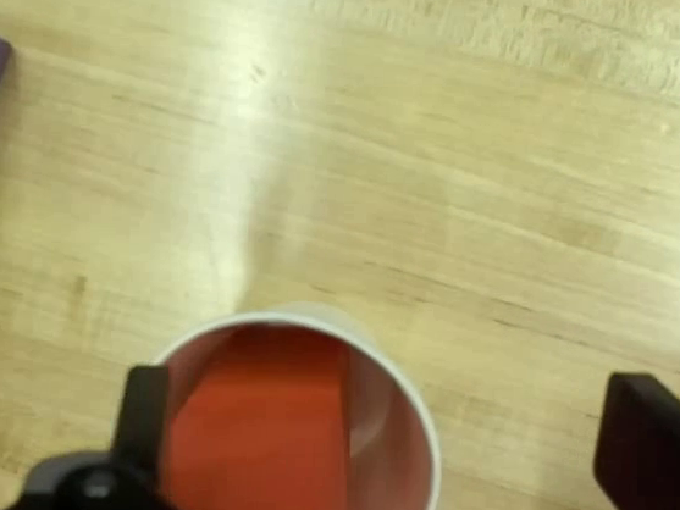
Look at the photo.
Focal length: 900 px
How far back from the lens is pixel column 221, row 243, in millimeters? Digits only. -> 303
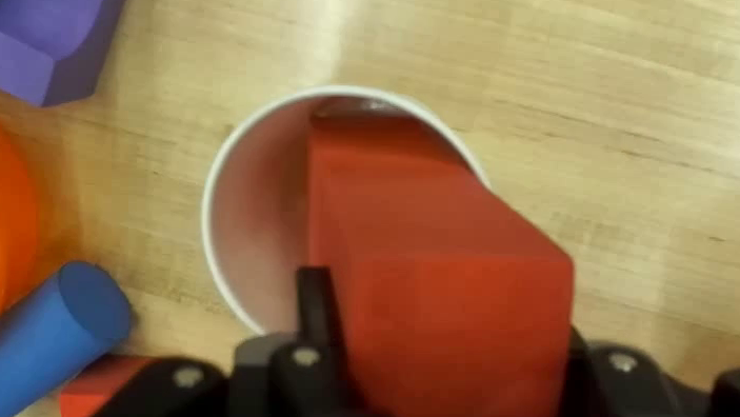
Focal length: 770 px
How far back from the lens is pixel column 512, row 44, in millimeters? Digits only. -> 275
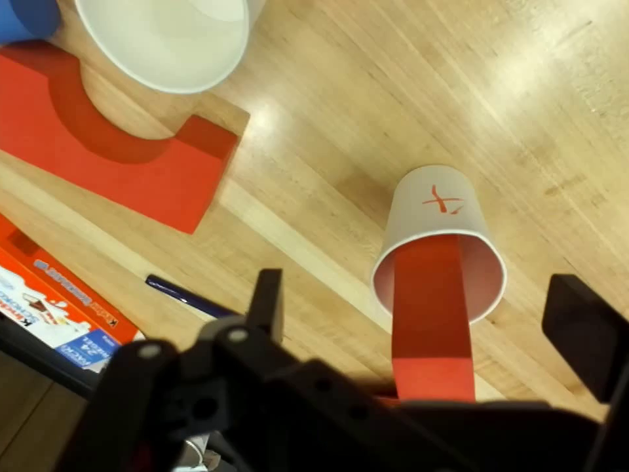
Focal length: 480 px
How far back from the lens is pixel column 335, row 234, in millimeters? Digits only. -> 381
